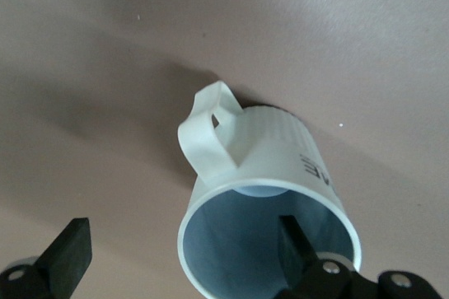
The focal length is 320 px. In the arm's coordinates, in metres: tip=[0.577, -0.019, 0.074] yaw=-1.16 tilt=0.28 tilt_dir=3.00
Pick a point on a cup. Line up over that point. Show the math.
Cup: pixel (270, 153)
Spot straight below the gripper: (185, 221)
Error right in the image: about 0.041 m
Error up in the image: about 0.038 m
Image right, in the arm's axes = (cos(yaw), sin(yaw)) = (cos(-1.16), sin(-1.16)) = (0.399, -0.917)
Image up, in the arm's axes = (-sin(yaw), cos(yaw)) = (0.917, 0.399)
Move = error right * image right + error up * image up = 0.041 * (0.399, -0.917) + 0.038 * (0.917, 0.399) = (0.051, -0.022) m
New position = tip + move = (0.577, -0.019) + (0.051, -0.022) = (0.628, -0.041) m
Distance to move = sqrt(0.051^2 + (-0.022)^2) = 0.056 m
Lined up before moving (within 0.02 m)? 0.056 >= 0.02, so no
